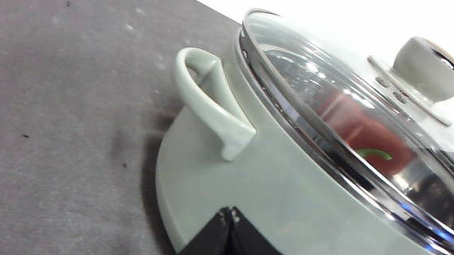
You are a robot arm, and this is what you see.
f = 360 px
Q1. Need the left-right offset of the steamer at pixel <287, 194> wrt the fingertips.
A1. right by 3.0 cm

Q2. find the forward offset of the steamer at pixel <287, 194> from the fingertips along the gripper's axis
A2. approx. 5.1 cm

